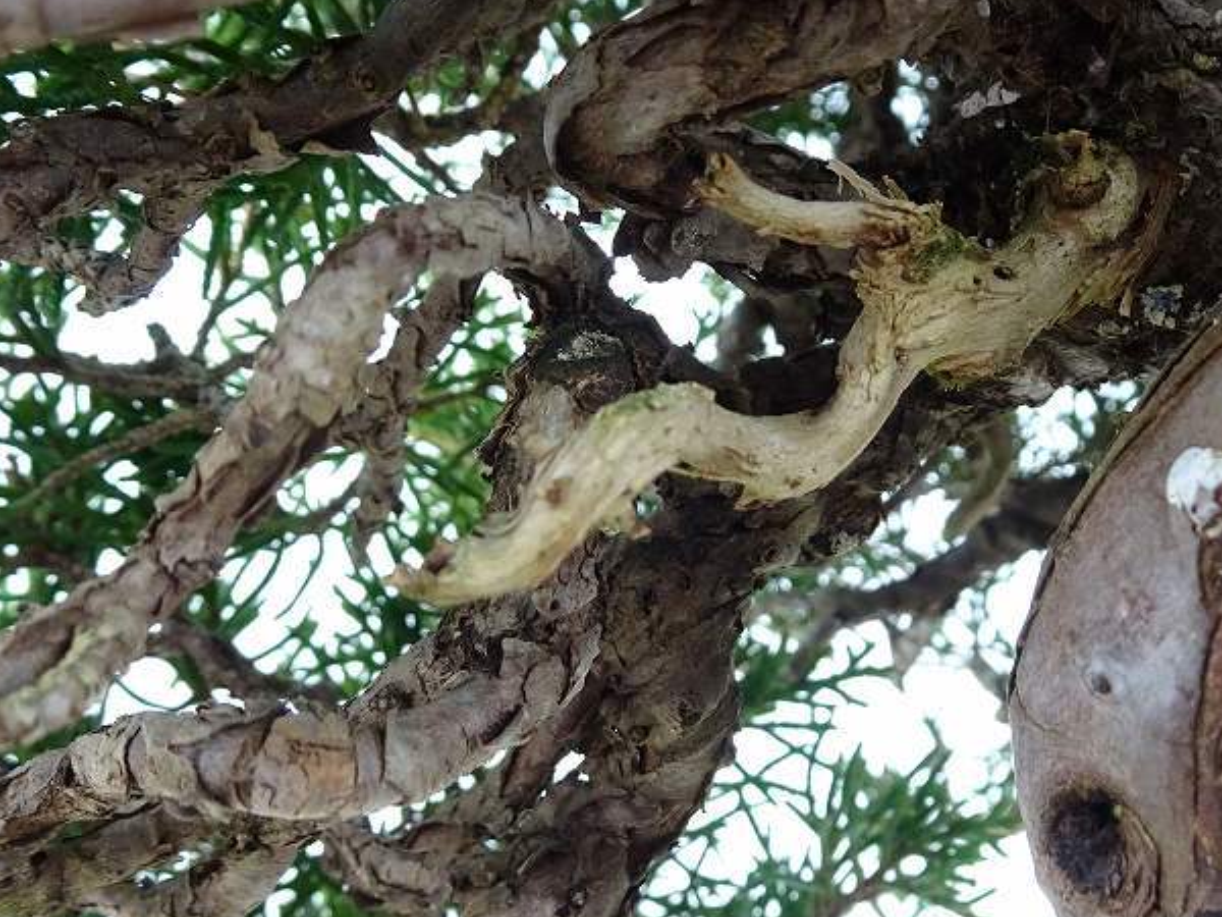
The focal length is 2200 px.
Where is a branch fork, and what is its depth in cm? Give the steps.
Position in the image: (874, 359)
Opposite edges: (404, 591), (1137, 176)
Size in the image = sqrt((1137 - 404)^2 + (591 - 176)^2) = 842 px
Physical size ≈ 9.5 cm
Distance from the camera = focal length * physical size / size in the image = 2200 * 9.5 / 842 = 24.8 cm
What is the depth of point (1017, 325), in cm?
26.2
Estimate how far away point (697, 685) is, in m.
0.290
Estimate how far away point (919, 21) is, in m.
0.233
